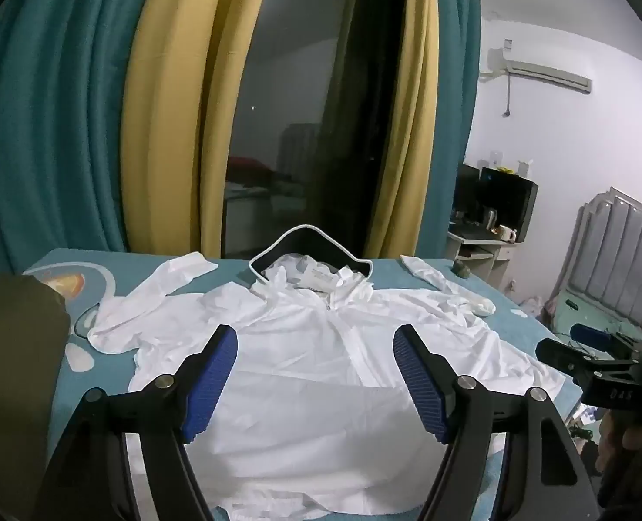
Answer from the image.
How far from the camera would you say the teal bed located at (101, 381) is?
Estimated at 20.5 centimetres.
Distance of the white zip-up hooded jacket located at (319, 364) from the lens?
Its depth is about 32.5 centimetres.
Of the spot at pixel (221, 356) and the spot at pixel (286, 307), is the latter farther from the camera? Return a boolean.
true
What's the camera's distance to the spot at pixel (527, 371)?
I'd estimate 32.5 centimetres.
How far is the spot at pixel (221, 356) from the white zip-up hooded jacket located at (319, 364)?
The distance is about 25.3 centimetres.
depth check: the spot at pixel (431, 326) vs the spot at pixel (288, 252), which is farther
The spot at pixel (288, 252) is the more distant one.
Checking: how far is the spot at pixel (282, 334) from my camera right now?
Close to 36.9 centimetres.
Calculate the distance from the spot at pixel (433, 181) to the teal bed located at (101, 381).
I'd say 122.3 centimetres.
